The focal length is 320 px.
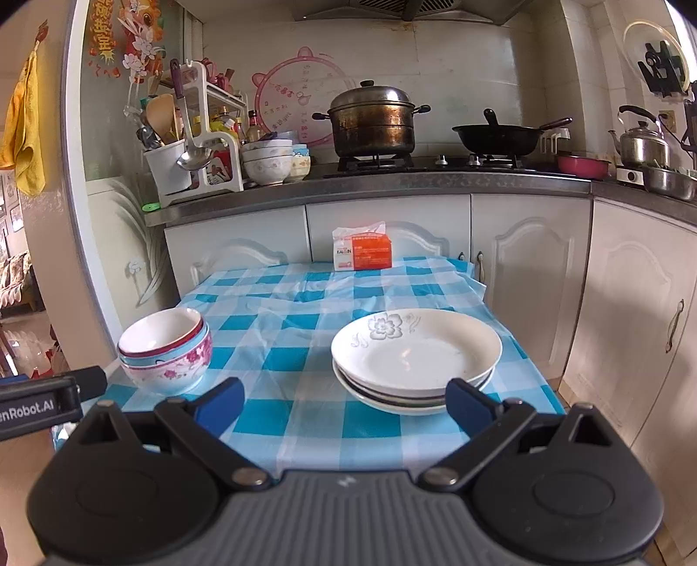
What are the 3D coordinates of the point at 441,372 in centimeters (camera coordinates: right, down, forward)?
(9.8, 6.9, 31.9)

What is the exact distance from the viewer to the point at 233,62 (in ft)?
3.18

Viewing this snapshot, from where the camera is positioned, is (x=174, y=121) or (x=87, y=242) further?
(x=174, y=121)

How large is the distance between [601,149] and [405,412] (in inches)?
49.49

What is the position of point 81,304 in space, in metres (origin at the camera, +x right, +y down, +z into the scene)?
(-0.600, 0.000, 0.557)

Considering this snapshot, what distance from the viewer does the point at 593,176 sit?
2.432ft

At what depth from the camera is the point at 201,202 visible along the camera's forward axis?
2.314ft

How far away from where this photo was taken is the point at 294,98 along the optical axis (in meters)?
1.04

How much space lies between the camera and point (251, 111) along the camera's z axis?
914 mm

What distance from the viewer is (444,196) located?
2.347ft

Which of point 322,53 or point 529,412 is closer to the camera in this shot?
point 529,412

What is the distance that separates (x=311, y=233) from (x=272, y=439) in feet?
1.84

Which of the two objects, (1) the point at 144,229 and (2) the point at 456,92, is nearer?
(1) the point at 144,229

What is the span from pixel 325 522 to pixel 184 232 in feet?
2.79

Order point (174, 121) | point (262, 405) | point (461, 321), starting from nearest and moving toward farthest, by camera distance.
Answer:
point (262, 405) < point (461, 321) < point (174, 121)

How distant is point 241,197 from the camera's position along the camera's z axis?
70.3cm

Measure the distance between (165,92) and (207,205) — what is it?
1.114 feet

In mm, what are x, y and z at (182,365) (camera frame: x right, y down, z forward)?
(-175, 64, 314)

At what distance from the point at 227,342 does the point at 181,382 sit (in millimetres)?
138

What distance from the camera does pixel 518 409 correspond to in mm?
79

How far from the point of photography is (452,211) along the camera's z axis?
73.0 cm

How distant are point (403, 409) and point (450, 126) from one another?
1.19m

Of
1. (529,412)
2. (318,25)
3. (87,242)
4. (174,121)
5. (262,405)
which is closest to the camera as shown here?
(529,412)
